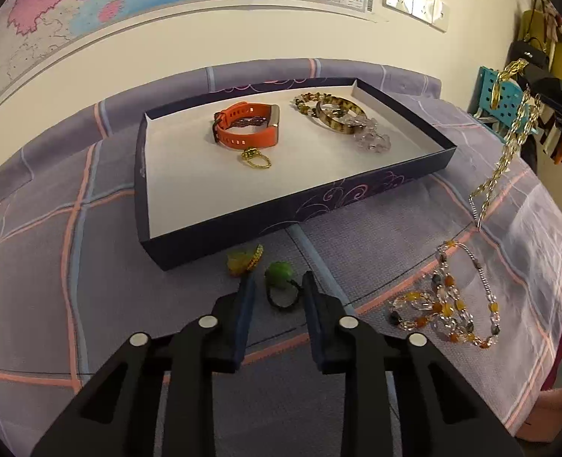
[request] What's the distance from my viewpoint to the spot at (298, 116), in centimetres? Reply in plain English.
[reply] From where the picture was taken, the spot at (298, 116) is about 24.1 cm away.
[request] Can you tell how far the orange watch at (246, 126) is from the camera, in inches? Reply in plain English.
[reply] Measured from the camera, the orange watch at (246, 126) is 8.8 in away.
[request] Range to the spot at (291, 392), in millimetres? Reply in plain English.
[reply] The distance between the lens and the spot at (291, 392) is 92 mm.
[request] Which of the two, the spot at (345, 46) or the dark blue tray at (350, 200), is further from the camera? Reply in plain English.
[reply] Of the spot at (345, 46) and the dark blue tray at (350, 200), the more distant from the viewpoint is the spot at (345, 46).
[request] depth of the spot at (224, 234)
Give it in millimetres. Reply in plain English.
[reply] Seen from the camera, the spot at (224, 234) lies at a depth of 127 mm.
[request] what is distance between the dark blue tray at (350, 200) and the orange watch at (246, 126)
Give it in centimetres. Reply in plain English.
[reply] The distance of the dark blue tray at (350, 200) from the orange watch at (246, 126) is about 13.6 cm.
